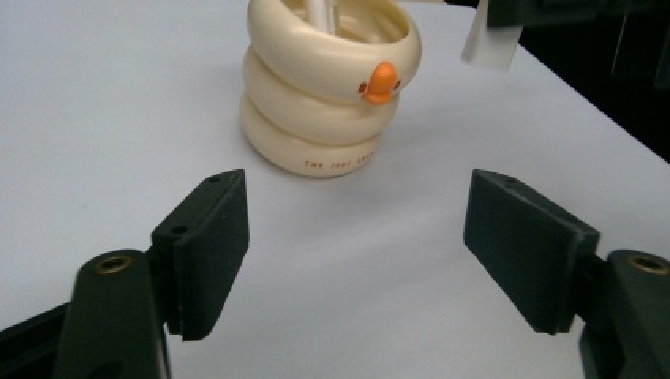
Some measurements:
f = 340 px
Operator: Point column 218, row 75: less than 0.7 m from camera?
Robot: yep
Operator: Where along the depth axis is point column 362, row 264, counting from the camera? (Unit: meters) Answer in a sentence.
Robot: Point column 362, row 264 has a depth from the camera of 0.205 m.
Operator: Estimate how far from the lens point column 75, row 191 is. (Unit: meters) Answer in a sentence.
Robot: The distance between the lens and point column 75, row 191 is 0.183 m.
Operator: Tell me by how much point column 411, row 296 is farther from the camera than point column 651, row 308. (Unit: meters) Answer in a sentence.
Robot: The extra depth of point column 411, row 296 over point column 651, row 308 is 0.145 m.
Operator: For this photo, is point column 482, row 41 or point column 416, row 202 closer to the camera? Answer in a sentence.
Robot: Comparing point column 482, row 41 with point column 416, row 202, the nearer to the camera is point column 482, row 41.
